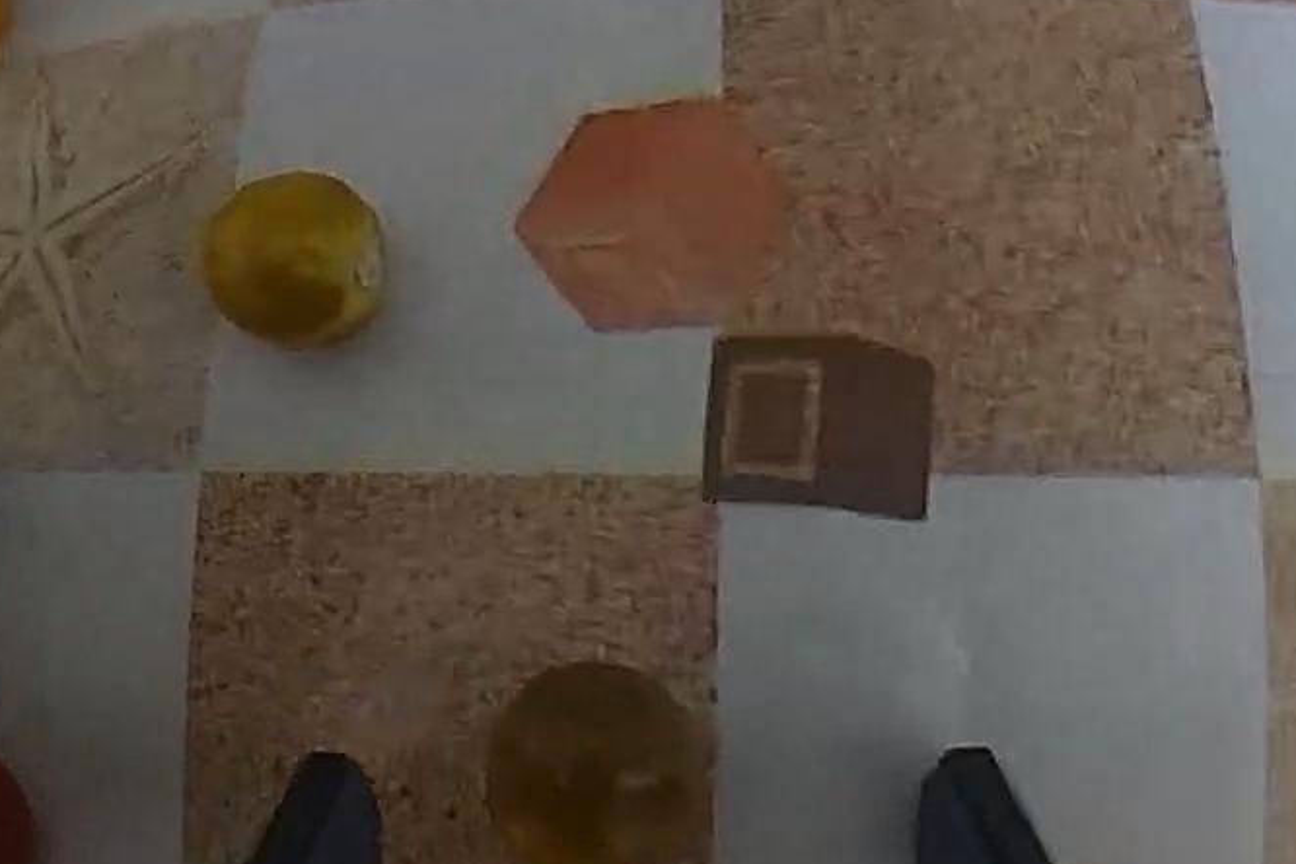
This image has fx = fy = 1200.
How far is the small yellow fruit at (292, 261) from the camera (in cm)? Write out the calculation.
Actual size ~ 2.0 cm
Edges: (292, 172), (292, 345)
Size in the image = 345 - 172 = 173 px
Depth = focal length * actual size / size in the image = 1200 * 2.0 / 173 = 13.9 cm
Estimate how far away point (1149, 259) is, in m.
0.13
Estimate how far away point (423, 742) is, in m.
0.13
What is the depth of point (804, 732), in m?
0.13
